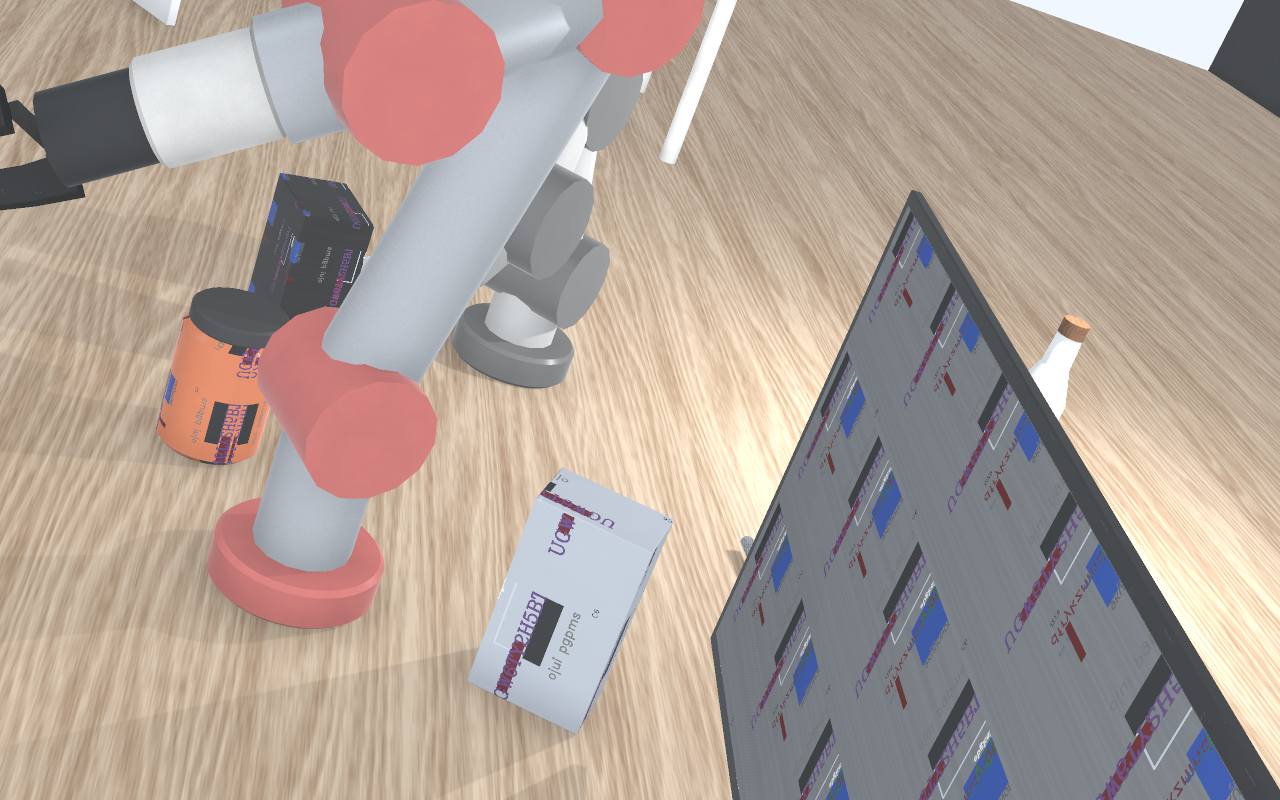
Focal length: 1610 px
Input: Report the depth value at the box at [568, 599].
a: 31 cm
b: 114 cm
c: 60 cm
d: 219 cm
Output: b: 114 cm
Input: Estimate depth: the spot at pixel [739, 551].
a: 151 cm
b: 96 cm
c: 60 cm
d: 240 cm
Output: a: 151 cm
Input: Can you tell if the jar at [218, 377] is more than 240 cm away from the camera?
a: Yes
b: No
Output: b: No
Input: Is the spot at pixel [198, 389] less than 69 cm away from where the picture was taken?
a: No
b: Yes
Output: a: No
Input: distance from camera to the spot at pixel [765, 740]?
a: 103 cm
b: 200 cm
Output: a: 103 cm
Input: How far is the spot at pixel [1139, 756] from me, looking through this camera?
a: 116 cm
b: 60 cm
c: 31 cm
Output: b: 60 cm
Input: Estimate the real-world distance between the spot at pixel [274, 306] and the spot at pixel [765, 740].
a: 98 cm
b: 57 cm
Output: b: 57 cm
